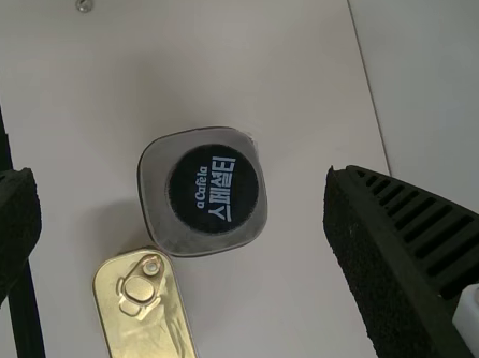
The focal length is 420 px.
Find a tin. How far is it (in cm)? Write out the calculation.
Pixel: (145, 330)
Endpoints: (105, 338), (185, 317)
Size in pixels = sqrt((185 - 105)**2 + (338 - 317)**2) = 83 px
Real size ~ 5.4 cm
Distance = focal length * real size / size in pixels = 420 * 5.4 / 83 = 27.3 cm
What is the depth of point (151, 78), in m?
0.344
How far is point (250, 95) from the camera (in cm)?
35.1
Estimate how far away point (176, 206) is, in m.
0.174
